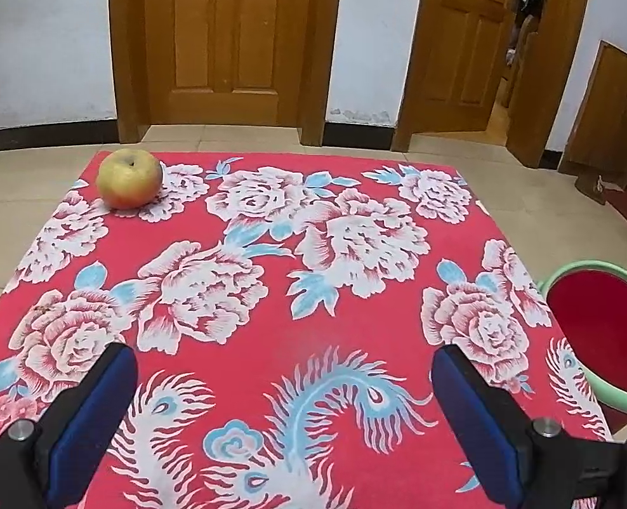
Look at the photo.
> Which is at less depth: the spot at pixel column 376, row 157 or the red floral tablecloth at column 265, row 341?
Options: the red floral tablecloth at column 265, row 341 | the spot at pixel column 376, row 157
the red floral tablecloth at column 265, row 341
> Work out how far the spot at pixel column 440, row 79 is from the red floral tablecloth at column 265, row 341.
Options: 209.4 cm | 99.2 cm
209.4 cm
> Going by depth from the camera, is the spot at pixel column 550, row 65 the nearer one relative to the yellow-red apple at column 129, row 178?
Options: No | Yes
No
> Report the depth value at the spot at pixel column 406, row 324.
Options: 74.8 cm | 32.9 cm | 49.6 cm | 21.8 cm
32.9 cm
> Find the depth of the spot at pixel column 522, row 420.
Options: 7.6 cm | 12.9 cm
7.6 cm
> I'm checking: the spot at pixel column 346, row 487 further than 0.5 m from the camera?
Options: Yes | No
No
